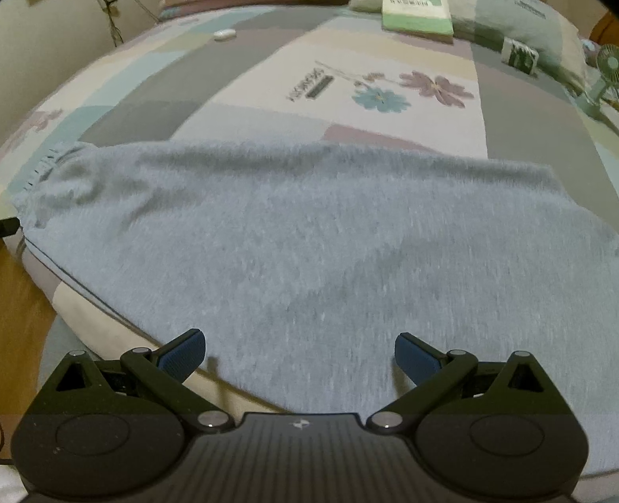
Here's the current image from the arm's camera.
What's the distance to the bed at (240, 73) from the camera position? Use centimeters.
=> 38.6 cm, roughly.
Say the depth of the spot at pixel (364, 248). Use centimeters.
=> Close to 20.1 cm.
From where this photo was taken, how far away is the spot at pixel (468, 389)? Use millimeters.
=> It's about 75 mm away.
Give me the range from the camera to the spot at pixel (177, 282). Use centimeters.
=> I'd estimate 19.6 cm.
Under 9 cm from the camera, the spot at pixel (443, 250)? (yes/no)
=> No
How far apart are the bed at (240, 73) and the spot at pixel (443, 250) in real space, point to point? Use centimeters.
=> Roughly 39.0 cm in a straight line.
